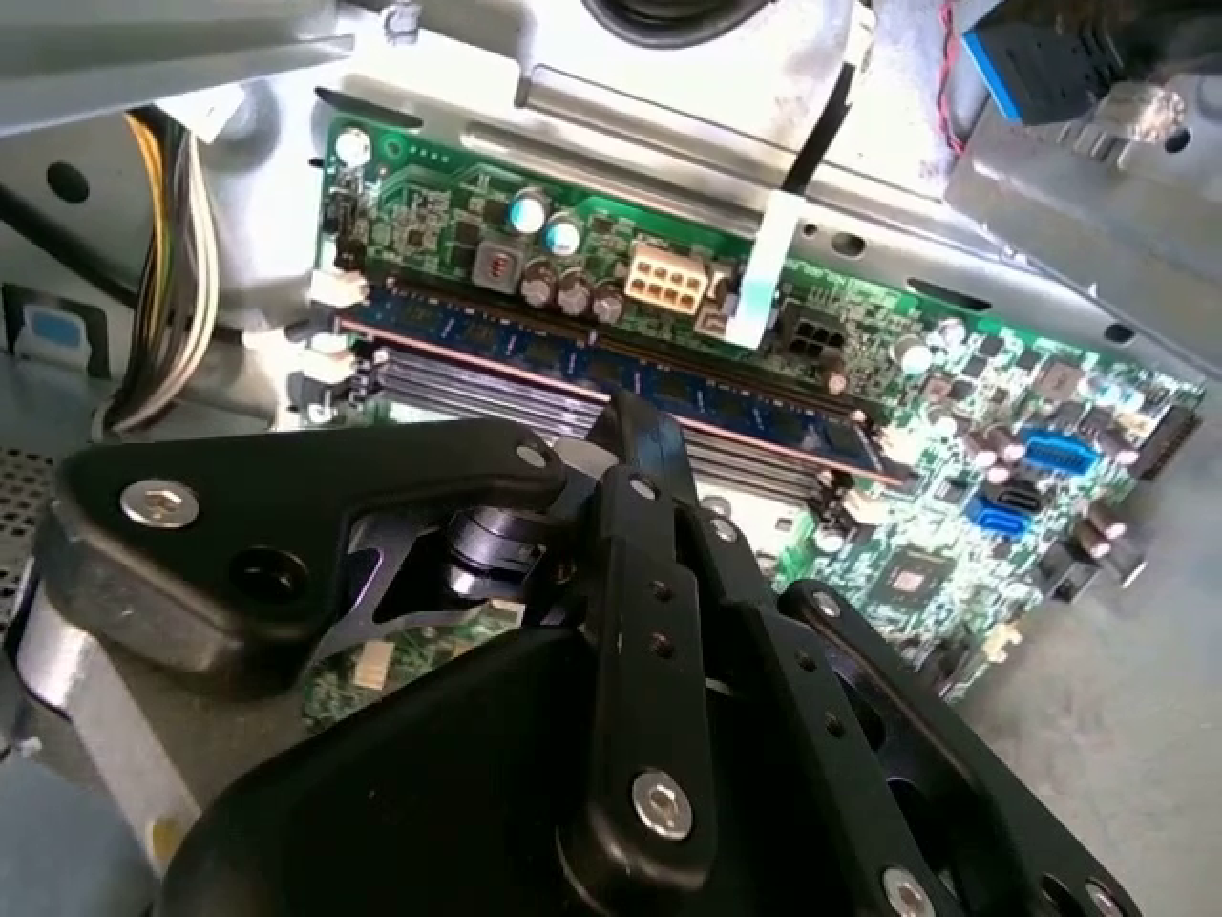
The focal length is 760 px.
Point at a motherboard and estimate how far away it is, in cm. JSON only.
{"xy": [948, 457], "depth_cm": 22.2}
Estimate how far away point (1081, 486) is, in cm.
22.7
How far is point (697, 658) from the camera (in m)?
0.08
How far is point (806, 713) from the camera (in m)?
0.08
